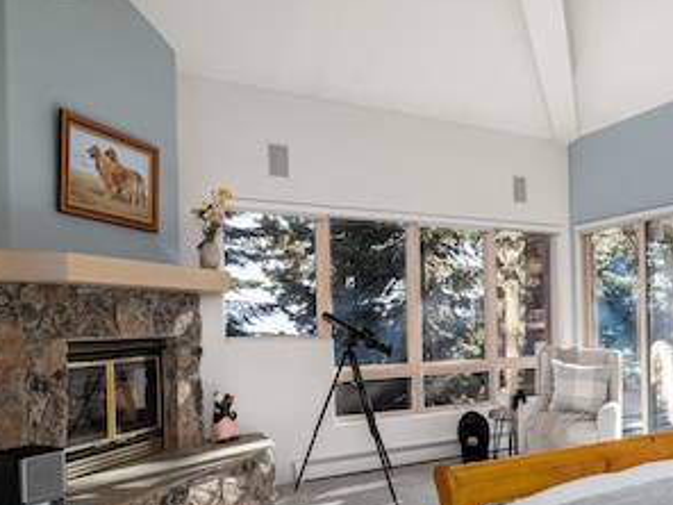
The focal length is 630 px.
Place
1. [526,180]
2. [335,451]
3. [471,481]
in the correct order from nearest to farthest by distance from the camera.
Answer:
[471,481] → [335,451] → [526,180]

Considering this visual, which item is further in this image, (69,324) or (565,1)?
(565,1)

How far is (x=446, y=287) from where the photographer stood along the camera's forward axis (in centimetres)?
538

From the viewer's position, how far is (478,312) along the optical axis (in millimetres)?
5491

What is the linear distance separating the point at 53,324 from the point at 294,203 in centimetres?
198

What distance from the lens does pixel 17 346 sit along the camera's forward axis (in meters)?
3.17

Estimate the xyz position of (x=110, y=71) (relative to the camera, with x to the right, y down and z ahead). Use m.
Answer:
(-1.18, -0.96, 3.94)

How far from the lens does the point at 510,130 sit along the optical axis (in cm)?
561

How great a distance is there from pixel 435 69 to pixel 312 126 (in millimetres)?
1019

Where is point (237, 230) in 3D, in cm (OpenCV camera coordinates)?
(-65, -12, 475)

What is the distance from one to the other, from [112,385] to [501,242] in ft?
11.2

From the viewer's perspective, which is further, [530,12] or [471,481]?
[530,12]

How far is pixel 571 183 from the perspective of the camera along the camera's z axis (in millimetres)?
5740

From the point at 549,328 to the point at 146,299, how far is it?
141 inches

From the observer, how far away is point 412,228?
526cm

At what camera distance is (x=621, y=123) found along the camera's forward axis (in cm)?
517

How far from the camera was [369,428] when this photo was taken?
4.67 meters

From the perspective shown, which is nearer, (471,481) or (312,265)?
(471,481)

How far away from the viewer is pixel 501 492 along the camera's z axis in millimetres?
1695

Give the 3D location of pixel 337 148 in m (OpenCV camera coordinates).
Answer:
(0.06, -0.76, 5.03)

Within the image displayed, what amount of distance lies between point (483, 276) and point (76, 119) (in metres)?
3.34

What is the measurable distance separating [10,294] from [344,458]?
2531 millimetres

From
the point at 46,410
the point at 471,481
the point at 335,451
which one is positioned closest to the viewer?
the point at 471,481
